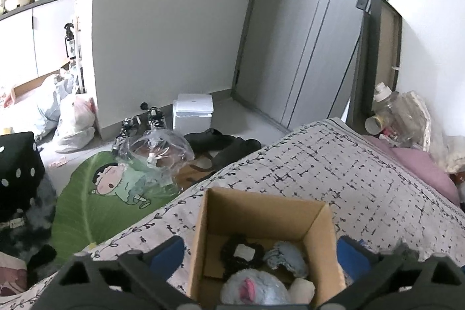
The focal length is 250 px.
The white box located at <193, 114> width? Roughly is fine. 201 mm.
what depth is the white box located at <193, 114> at
Roughly is fine. 1173 mm.
Please give distance of the white box located at <193, 114> from the white tag located at <242, 251>. Roughly is fine. 1010 mm.
Please determine how far apart the open cardboard box located at <260, 210> and the green cartoon rug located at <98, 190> are. Roughly is fine. 876 mm.
